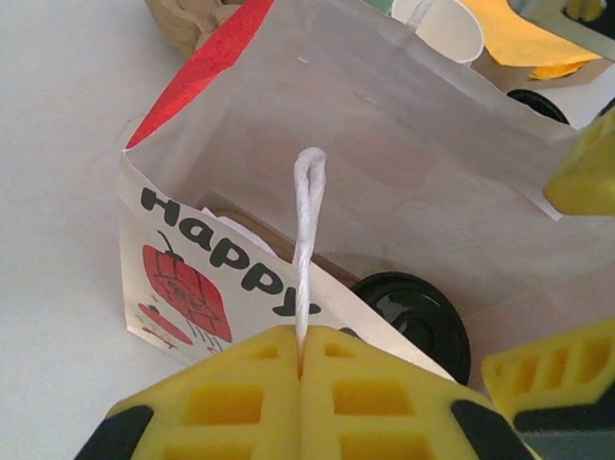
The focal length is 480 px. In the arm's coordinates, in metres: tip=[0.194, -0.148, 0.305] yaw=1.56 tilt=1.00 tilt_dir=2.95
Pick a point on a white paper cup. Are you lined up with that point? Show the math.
White paper cup: pixel (448, 28)
Going straight down, the gripper lands at: (191, 423)
Error right in the image ~ 0.193 m
Error up in the image ~ 0.319 m
Image right, in the arm's axes = (cos(yaw), sin(yaw)) = (cos(1.56), sin(1.56)) = (0.011, 1.000)
Image up, in the arm's axes = (-sin(yaw), cos(yaw)) = (-1.000, 0.011)
Move = error right * image right + error up * image up = 0.193 * (0.011, 1.000) + 0.319 * (-1.000, 0.011) = (-0.317, 0.197) m
Target = tip + move = (0.194, -0.148) + (-0.317, 0.197) = (-0.123, 0.049) m
Length of the move = sqrt((-0.317)**2 + 0.197**2) = 0.373 m
Lined up (within 0.02 m)? 0.373 >= 0.02, so no
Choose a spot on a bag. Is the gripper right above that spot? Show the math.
Bag: pixel (441, 163)
Going straight down, the gripper lands at: (191, 423)
Error right in the image ~ 0.102 m
Error up in the image ~ 0.112 m
Image right, in the arm's axes = (cos(yaw), sin(yaw)) = (cos(1.56), sin(1.56)) = (0.011, 1.000)
Image up, in the arm's axes = (-sin(yaw), cos(yaw)) = (-1.000, 0.011)
Move = error right * image right + error up * image up = 0.102 * (0.011, 1.000) + 0.112 * (-1.000, 0.011) = (-0.111, 0.103) m
Target = tip + move = (0.194, -0.148) + (-0.111, 0.103) = (0.083, -0.045) m
Length of the move = sqrt((-0.111)**2 + 0.103**2) = 0.151 m
Lined up (within 0.02 m)? 0.151 >= 0.02, so no
